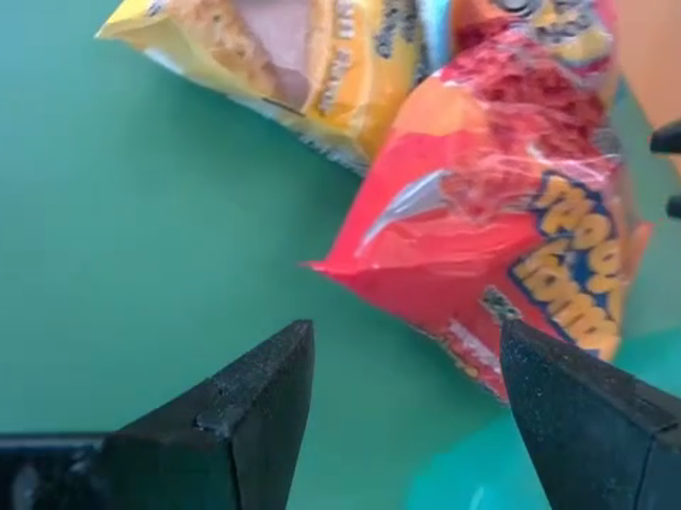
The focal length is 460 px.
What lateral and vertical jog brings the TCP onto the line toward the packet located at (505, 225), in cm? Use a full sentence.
Centering the claw on the packet located at (505, 225) means moving it 3.2 centimetres right and 1.7 centimetres up.

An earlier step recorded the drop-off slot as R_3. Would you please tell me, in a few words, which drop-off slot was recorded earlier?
Slot R_3

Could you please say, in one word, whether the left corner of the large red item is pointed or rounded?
Pointed

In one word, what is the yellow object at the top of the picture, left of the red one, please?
Packet

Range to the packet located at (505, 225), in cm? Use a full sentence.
Judging by eye, the packet located at (505, 225) is 14.1 centimetres from the camera.

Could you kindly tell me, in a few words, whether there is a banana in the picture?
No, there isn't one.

